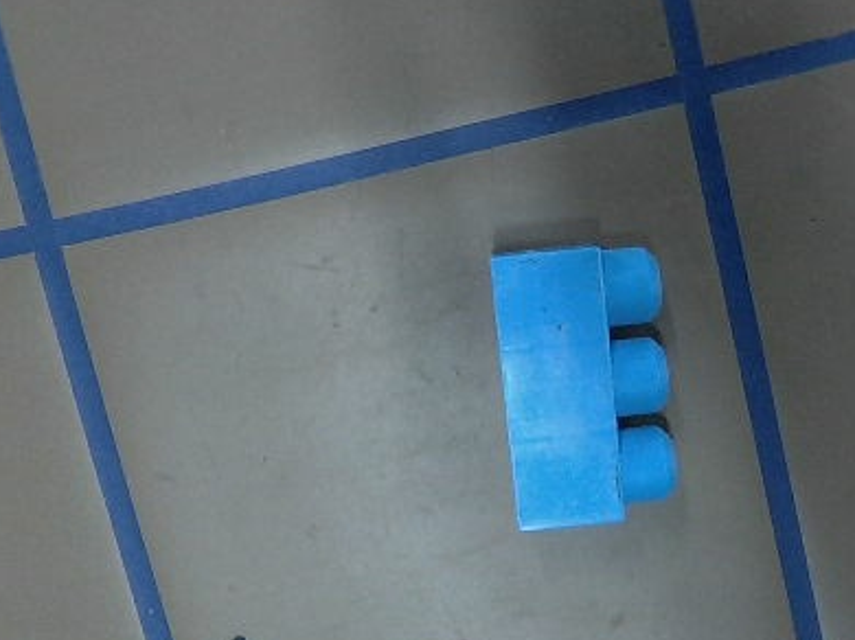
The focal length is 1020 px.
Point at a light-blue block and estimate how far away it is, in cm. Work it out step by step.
Position in the image: (573, 378)
Edges: (574, 247), (599, 522)
Size in pixels = √((599 - 574)² + (522 - 247)²) = 276 px
Actual size ≈ 9.5 cm
Distance = focal length · actual size / size in pixels = 1020 · 9.5 / 276 = 35.1 cm
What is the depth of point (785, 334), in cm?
37.5
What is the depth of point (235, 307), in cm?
37.0
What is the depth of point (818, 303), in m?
0.374
